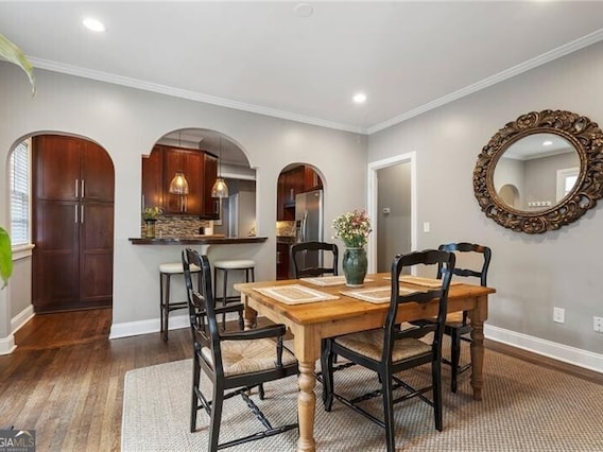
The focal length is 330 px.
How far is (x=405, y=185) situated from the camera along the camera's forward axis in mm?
5640

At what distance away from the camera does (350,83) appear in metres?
3.48

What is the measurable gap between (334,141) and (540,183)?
2.61 metres

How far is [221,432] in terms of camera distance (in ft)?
6.14

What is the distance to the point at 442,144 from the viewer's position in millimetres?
3902

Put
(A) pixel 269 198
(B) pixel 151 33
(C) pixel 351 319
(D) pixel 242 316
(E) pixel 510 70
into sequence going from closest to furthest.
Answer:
(C) pixel 351 319, (D) pixel 242 316, (B) pixel 151 33, (E) pixel 510 70, (A) pixel 269 198

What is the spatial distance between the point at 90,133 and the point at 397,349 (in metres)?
3.38

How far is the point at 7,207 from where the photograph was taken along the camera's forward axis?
306 cm

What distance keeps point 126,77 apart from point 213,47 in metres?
1.18

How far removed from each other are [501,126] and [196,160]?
14.7 ft

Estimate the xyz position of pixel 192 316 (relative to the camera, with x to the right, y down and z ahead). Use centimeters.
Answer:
(-58, 48, 179)

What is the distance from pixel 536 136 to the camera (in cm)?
299

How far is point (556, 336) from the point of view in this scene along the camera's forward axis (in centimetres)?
286

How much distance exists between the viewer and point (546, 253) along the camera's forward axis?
2932 millimetres

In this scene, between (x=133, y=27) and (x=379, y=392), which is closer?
(x=379, y=392)

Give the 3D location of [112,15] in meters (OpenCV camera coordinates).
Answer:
(-1.37, -1.53, 2.45)

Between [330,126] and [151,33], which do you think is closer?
[151,33]

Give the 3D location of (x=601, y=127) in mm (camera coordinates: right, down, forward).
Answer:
(2371, -775, 2582)

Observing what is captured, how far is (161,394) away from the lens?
229 cm

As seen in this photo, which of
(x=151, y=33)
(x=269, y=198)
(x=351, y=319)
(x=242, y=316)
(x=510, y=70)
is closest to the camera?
(x=351, y=319)

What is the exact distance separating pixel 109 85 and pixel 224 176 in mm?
4305

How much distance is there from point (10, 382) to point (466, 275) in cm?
345

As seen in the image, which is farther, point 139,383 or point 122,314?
point 122,314
